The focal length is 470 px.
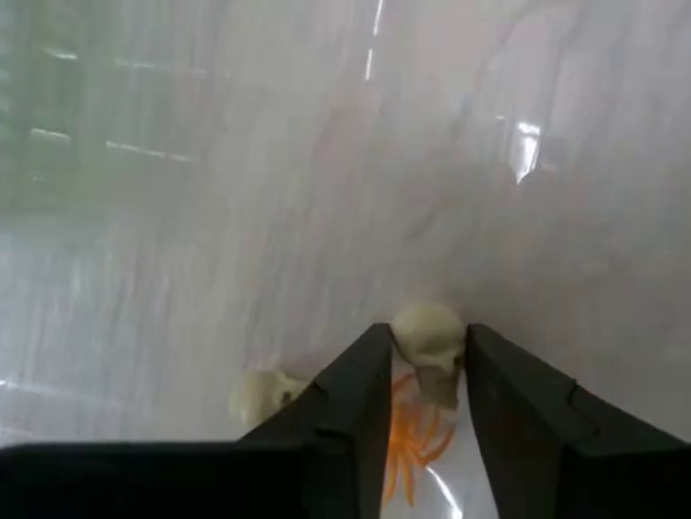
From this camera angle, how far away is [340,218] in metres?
0.108

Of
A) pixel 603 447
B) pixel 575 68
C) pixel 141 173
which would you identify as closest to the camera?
pixel 603 447

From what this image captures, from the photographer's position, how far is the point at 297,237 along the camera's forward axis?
0.110 m

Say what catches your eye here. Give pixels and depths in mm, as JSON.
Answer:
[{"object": "orange spider", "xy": [412, 441], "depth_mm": 107}]

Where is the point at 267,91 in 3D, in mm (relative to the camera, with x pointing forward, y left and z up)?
(108, 18, 38)

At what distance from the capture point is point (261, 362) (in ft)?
0.378

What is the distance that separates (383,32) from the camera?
102mm

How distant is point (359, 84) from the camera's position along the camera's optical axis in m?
0.104

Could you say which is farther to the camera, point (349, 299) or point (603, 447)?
point (349, 299)

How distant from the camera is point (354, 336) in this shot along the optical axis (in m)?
0.110

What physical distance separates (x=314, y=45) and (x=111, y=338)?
0.087m

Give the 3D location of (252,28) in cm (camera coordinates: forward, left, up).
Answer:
(10.8, 2.1, 5.2)

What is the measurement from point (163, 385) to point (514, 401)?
8.8cm

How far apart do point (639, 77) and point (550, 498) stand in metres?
0.085

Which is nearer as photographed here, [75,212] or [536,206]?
[536,206]

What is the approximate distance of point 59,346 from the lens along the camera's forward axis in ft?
0.412

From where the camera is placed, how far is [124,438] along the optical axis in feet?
0.409

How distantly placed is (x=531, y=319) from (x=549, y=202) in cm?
2.6
